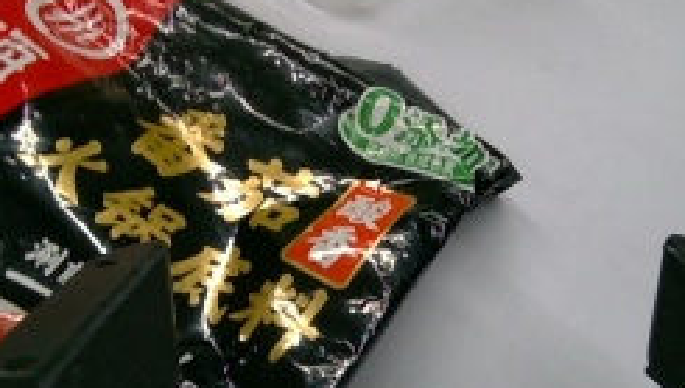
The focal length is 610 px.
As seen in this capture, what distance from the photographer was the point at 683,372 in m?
0.085

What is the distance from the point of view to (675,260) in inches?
3.43

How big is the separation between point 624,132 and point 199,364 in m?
0.169

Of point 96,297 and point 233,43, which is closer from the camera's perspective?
point 96,297

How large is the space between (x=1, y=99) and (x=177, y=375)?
82 millimetres

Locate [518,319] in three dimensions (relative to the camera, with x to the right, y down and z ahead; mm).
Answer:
(46, 33, 157)

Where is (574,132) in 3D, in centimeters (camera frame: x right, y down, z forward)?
(8.0, -2.1, 20.9)

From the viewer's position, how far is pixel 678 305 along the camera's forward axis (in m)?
0.086

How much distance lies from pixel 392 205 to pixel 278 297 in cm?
3.6

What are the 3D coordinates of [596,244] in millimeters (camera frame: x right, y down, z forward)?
(76, 15, 178)

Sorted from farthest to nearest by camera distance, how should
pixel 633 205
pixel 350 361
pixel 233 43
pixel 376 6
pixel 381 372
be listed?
pixel 376 6 → pixel 633 205 → pixel 233 43 → pixel 381 372 → pixel 350 361

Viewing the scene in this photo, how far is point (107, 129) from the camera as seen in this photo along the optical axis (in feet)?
0.482

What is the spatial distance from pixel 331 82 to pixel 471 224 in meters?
0.057

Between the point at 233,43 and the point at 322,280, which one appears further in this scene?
the point at 233,43

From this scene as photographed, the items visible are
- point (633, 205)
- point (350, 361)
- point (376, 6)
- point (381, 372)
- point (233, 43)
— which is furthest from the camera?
point (376, 6)

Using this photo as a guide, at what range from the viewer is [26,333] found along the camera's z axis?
0.066 m

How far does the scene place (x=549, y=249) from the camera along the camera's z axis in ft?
0.570

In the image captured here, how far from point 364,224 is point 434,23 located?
0.129 metres

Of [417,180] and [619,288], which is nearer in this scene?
[417,180]

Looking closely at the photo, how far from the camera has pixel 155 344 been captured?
0.082 metres

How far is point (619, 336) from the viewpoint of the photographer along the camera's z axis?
158 mm

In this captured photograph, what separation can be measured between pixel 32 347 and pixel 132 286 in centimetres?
1.6

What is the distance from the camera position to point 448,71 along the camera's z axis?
22.1cm
